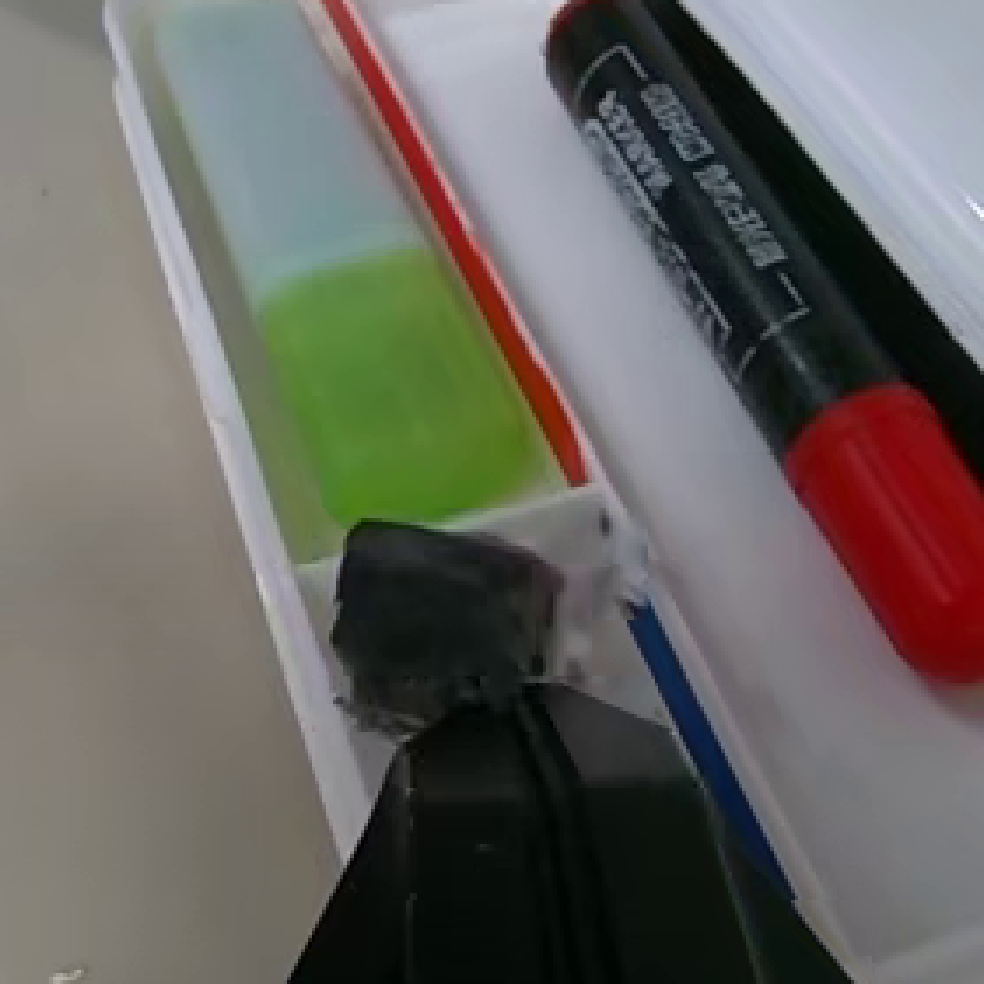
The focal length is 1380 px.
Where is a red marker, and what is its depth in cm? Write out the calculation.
Location: (933, 558)
Edge pixels: (729, 373), (845, 300)
Size in pixels = sqrt((845 - 729)^2 + (373 - 300)^2) = 137 px
Physical size: about 1.5 cm
Depth = focal length * physical size / size in pixels = 1380 * 1.5 / 137 = 15.1 cm
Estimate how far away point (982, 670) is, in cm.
13.9
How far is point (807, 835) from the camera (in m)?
0.136
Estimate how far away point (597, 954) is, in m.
0.065
